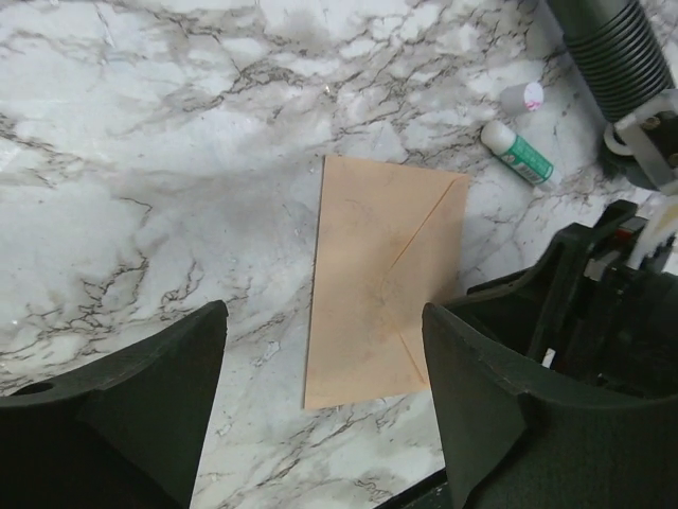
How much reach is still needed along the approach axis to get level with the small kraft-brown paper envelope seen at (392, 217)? 11.5 centimetres more.
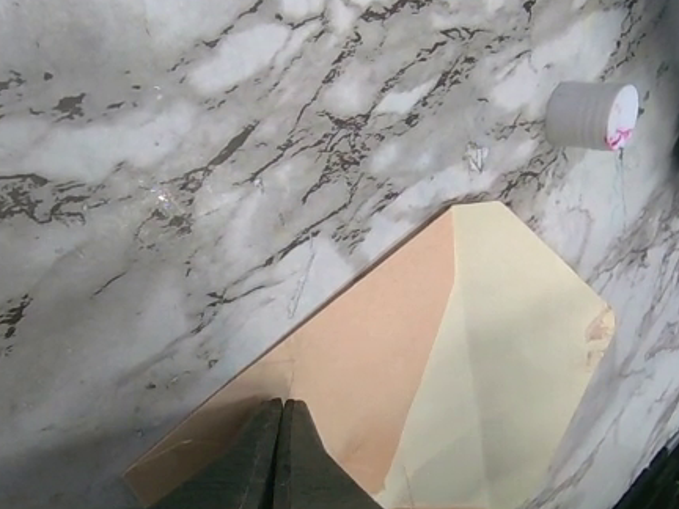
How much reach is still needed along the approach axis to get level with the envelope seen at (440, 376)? 3.8 centimetres more.
